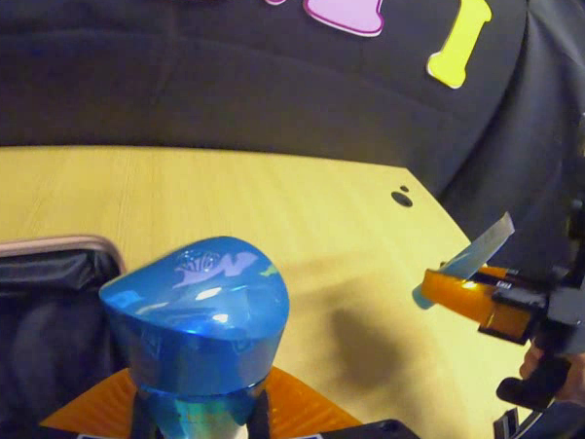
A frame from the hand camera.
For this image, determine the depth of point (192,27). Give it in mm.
Approximately 322 millimeters
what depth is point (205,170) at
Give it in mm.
Approximately 527 millimeters
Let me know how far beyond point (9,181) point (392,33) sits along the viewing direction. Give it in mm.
Approximately 78 millimeters
